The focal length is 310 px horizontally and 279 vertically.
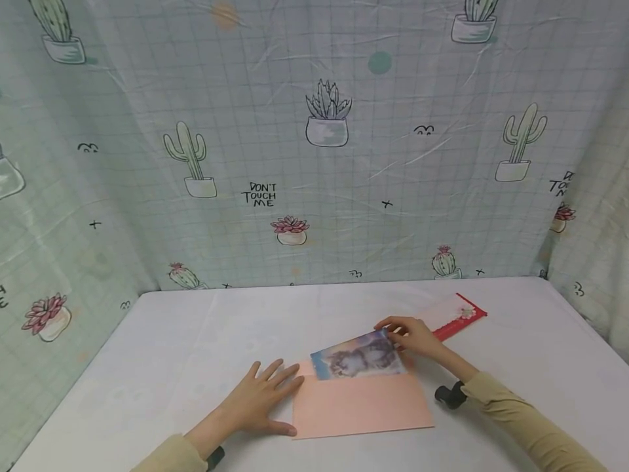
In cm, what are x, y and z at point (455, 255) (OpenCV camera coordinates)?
(33.9, 5.1, 71.7)

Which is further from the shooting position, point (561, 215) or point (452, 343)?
point (561, 215)

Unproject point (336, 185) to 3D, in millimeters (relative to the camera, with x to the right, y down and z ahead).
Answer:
(47, -112, 623)

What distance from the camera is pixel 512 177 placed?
0.60 m

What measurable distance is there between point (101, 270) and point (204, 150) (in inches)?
13.92

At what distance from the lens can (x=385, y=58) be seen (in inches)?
19.40

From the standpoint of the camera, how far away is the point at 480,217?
0.66 m

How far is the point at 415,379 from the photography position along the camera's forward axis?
521mm

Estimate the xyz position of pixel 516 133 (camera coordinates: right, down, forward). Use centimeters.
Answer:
(38.1, -21.4, 55.5)

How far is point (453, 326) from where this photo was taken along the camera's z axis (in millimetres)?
621

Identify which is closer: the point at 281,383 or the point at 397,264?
the point at 281,383

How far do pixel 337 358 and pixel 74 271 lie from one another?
0.51 metres

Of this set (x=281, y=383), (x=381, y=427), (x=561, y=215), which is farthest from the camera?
(x=561, y=215)

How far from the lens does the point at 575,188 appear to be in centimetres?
60.8

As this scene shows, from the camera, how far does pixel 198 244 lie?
2.367 ft

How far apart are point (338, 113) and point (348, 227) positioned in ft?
0.84

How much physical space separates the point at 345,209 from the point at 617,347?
0.60 m

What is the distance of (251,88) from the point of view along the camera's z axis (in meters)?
0.53

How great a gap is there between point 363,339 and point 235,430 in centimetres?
26.1

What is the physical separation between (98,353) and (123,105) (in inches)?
20.53

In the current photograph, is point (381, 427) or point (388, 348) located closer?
point (381, 427)

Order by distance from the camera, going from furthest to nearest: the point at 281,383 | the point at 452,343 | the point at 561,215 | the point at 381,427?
1. the point at 561,215
2. the point at 452,343
3. the point at 281,383
4. the point at 381,427

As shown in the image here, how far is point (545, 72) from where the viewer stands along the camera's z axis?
1.617 ft
